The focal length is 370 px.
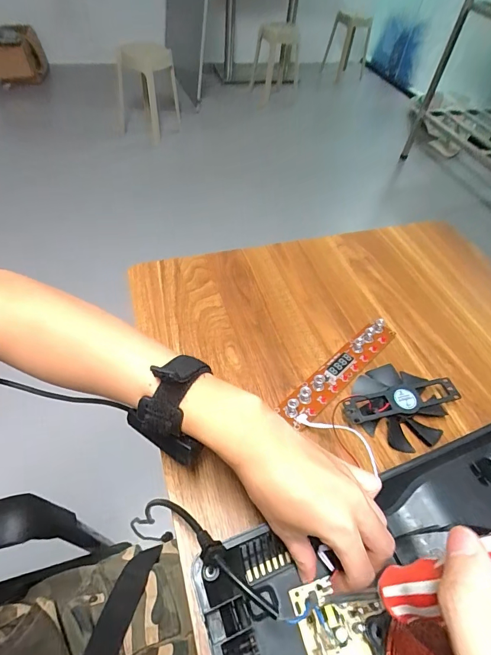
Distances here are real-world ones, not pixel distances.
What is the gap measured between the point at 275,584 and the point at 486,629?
20.8 cm

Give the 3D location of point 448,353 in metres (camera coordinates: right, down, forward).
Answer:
(0.275, 0.035, 0.500)

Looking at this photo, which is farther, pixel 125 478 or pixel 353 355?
pixel 125 478

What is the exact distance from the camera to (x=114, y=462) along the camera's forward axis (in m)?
0.67

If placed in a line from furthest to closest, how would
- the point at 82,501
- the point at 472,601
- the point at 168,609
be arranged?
the point at 82,501 > the point at 168,609 > the point at 472,601

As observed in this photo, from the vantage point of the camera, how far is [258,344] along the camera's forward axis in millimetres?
486

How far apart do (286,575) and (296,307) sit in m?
0.33

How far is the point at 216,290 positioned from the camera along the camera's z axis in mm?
545

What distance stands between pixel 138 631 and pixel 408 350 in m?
0.46

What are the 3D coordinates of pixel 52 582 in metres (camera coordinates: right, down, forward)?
(-0.246, 0.324, 0.469)

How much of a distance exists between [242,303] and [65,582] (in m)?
0.42

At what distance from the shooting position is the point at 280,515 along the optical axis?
26.4cm

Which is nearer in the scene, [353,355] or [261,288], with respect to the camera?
[353,355]

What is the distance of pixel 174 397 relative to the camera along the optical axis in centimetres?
27.0

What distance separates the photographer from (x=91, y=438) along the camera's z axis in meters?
0.65

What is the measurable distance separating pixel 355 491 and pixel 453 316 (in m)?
0.38

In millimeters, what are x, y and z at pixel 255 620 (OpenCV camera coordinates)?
(8, 231, 291)

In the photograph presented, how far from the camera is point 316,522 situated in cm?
25.6

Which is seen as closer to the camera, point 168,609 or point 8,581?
point 168,609

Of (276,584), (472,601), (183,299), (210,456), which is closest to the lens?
(472,601)

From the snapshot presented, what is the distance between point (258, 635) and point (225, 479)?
12.7 centimetres

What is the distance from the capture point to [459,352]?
50.3 cm

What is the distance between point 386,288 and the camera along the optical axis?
57.1 centimetres
